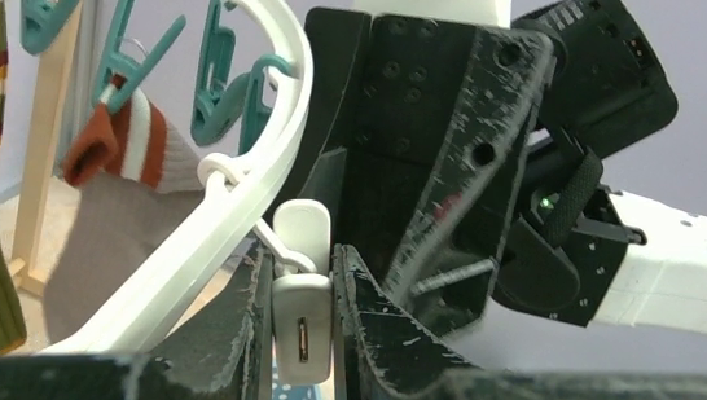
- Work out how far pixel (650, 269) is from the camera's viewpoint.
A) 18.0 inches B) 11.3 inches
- B)
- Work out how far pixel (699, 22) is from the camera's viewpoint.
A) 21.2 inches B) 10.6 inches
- A)
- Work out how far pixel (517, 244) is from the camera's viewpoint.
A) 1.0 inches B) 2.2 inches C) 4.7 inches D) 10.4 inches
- D)
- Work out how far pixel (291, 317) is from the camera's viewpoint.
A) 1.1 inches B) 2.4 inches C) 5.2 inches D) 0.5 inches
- C)
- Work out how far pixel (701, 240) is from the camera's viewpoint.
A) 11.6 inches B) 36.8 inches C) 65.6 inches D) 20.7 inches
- A)
